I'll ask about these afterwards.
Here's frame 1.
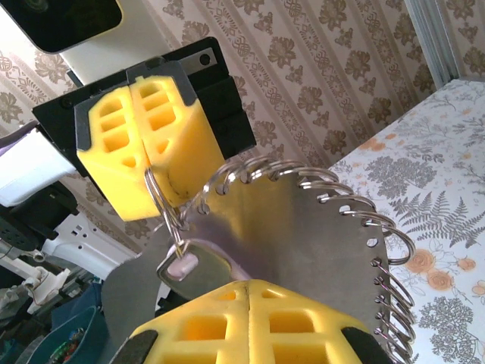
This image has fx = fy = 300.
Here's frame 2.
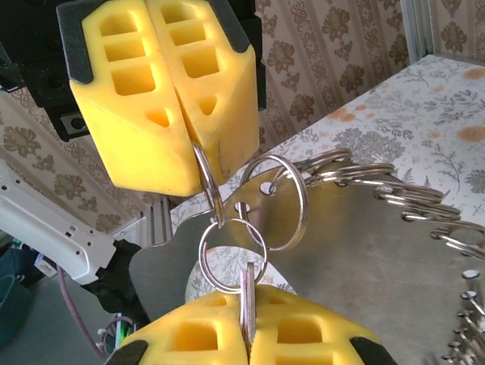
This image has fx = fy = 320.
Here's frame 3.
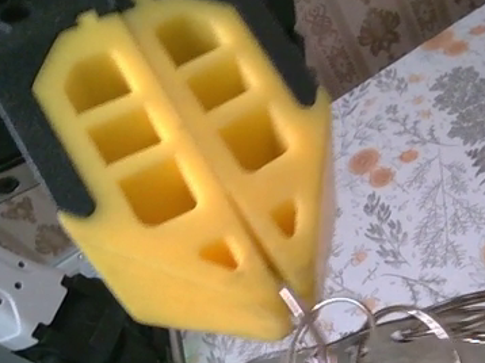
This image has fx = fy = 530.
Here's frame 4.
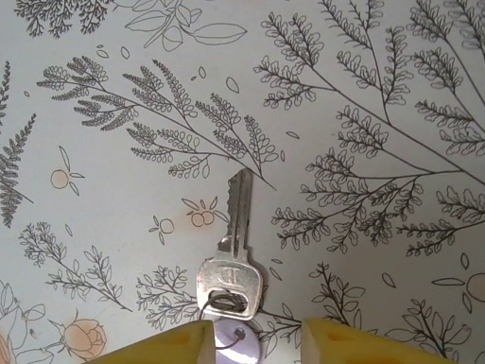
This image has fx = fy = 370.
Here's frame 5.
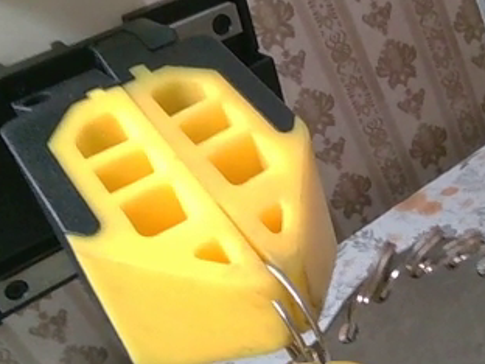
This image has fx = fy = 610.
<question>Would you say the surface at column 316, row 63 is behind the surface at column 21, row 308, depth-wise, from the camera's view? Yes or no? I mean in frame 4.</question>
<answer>no</answer>
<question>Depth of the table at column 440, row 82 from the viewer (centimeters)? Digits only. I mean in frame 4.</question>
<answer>11.8</answer>
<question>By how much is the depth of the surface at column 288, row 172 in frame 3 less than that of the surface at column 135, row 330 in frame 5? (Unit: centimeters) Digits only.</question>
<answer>2.2</answer>
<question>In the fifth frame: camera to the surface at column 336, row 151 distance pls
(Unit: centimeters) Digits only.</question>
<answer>84.2</answer>
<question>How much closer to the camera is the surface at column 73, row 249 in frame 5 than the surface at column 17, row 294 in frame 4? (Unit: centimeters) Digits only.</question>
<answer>4.8</answer>
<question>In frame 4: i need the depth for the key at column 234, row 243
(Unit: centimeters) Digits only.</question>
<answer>13.3</answer>
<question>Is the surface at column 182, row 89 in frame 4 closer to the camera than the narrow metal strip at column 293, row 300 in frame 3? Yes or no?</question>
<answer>no</answer>
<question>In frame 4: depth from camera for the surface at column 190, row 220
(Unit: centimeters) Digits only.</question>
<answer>13.8</answer>
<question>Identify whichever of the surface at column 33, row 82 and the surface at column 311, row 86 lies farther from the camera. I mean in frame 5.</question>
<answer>surface at column 311, row 86</answer>
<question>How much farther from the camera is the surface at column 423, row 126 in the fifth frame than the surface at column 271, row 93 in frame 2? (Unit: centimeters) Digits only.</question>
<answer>13.5</answer>
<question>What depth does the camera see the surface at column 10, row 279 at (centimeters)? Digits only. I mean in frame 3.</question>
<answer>44.2</answer>
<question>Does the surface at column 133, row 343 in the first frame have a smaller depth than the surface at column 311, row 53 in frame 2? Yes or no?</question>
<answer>yes</answer>
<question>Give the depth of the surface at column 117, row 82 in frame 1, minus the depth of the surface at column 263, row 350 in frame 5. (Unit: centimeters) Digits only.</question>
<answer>4.2</answer>
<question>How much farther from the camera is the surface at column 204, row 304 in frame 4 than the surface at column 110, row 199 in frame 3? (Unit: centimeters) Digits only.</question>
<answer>4.5</answer>
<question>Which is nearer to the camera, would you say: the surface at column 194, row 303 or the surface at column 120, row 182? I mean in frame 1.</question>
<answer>surface at column 194, row 303</answer>
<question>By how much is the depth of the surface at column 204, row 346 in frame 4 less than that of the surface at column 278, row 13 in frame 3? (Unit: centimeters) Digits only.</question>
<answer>7.2</answer>
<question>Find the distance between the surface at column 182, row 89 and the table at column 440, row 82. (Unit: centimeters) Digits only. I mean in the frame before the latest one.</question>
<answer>9.0</answer>
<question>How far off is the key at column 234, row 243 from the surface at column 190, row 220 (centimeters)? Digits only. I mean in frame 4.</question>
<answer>1.9</answer>
